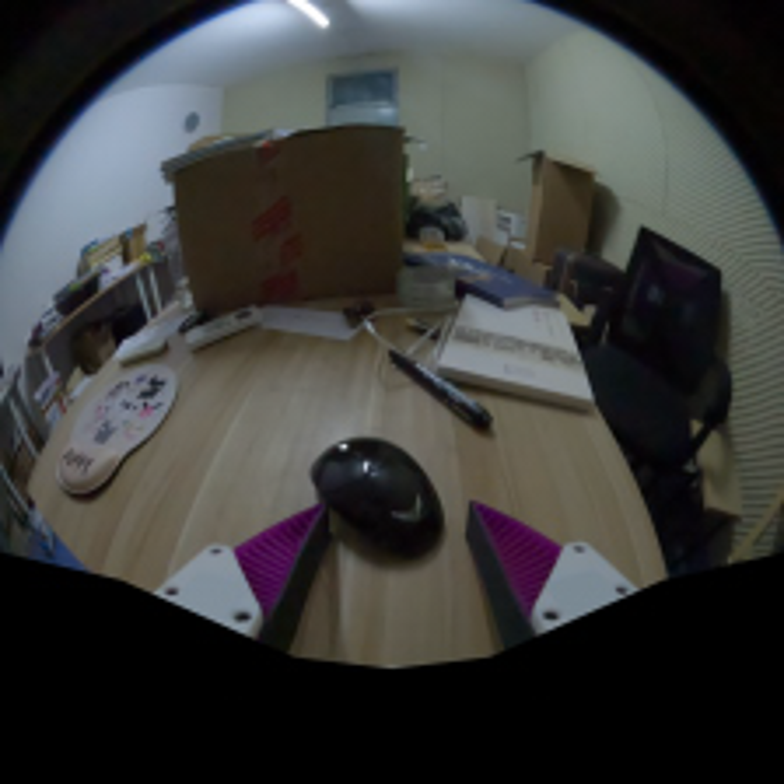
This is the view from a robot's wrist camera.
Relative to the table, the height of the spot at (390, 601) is 0 mm.
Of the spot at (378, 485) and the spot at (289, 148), the spot at (289, 148) is higher.
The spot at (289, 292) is 21 mm above the table.
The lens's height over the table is 194 mm.
